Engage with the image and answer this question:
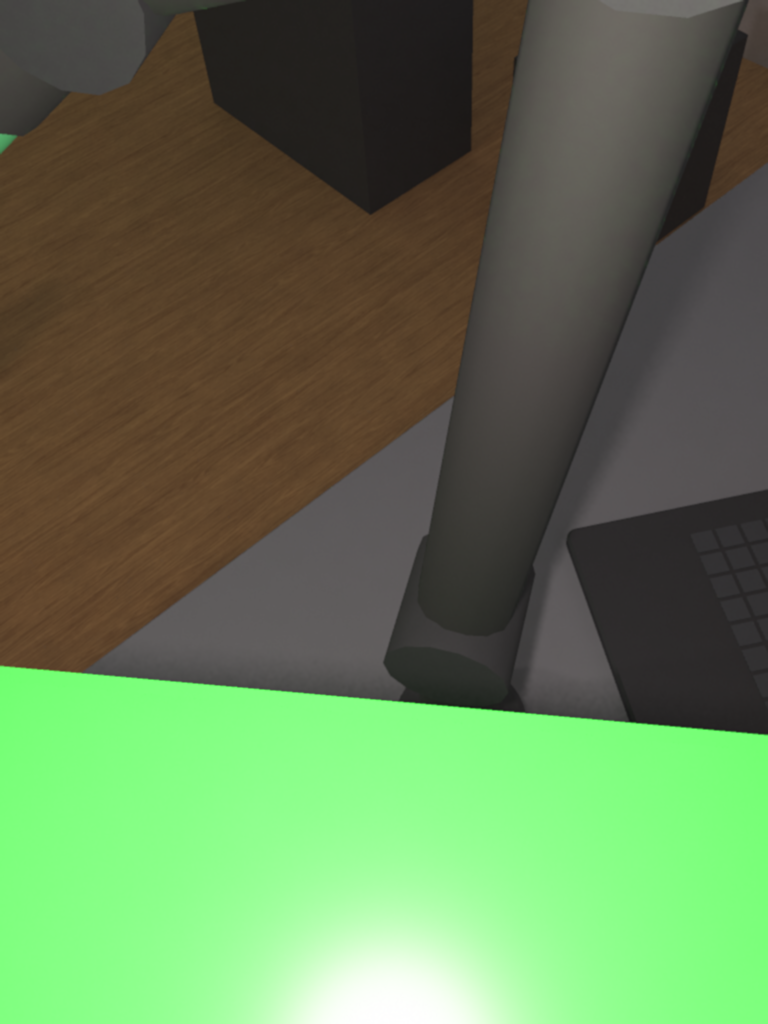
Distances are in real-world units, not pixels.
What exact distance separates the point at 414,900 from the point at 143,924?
0.202 ft

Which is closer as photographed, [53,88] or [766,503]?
[53,88]

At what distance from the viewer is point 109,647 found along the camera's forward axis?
5.487 feet

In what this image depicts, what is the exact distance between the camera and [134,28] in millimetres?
315

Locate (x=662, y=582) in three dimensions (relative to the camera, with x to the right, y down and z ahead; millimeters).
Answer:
(197, 50, 708)

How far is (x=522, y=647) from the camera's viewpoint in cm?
70.0

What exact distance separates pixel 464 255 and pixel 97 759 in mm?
2001

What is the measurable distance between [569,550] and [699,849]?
51.2cm

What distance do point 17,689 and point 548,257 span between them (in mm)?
183

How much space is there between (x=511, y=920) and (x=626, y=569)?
517 mm

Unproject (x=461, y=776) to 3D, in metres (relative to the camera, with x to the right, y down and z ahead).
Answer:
(0.019, 0.064, 0.240)

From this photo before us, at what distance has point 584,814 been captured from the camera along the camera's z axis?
23.4 cm

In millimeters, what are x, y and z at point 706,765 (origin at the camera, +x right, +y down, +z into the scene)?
(77, 60, 238)

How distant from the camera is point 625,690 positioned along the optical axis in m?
0.67

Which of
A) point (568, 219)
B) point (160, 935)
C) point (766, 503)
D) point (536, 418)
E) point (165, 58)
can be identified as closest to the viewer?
point (160, 935)

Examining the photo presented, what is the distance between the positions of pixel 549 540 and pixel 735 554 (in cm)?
13.2

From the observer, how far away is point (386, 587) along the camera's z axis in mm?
733

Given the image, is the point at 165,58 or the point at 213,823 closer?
the point at 213,823

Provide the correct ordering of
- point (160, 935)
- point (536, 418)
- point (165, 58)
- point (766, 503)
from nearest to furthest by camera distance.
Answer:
point (160, 935) < point (536, 418) < point (766, 503) < point (165, 58)

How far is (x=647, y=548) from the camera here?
0.72m

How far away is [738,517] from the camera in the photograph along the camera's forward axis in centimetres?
73.3

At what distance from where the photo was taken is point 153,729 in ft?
0.83

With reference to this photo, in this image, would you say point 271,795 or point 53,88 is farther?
point 53,88
